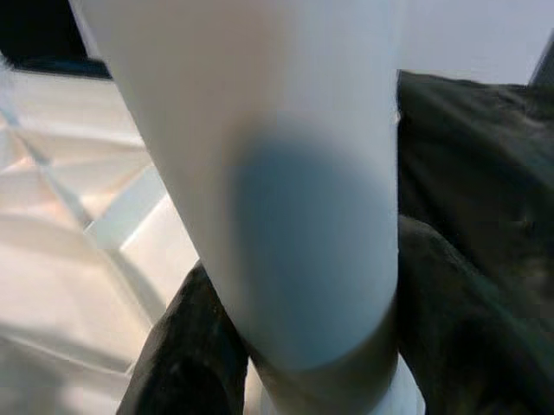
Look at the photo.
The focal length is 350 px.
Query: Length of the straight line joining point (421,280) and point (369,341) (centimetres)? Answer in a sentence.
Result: distance from point (421,280) to point (369,341) is roughly 1.4 centimetres
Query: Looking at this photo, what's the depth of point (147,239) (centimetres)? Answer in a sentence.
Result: The depth of point (147,239) is 28.4 centimetres.
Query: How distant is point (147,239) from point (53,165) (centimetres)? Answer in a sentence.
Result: Going straight from point (53,165) to point (147,239) covers 15.8 centimetres.
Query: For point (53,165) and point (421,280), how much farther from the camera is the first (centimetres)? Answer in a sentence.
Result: In this image, point (53,165) is behind point (421,280) by roughly 29.5 centimetres.
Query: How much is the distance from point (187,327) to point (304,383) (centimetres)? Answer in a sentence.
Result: As the crow flies, point (187,327) to point (304,383) is 2.4 centimetres.
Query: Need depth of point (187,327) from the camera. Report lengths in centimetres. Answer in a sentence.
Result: The depth of point (187,327) is 6.0 centimetres.
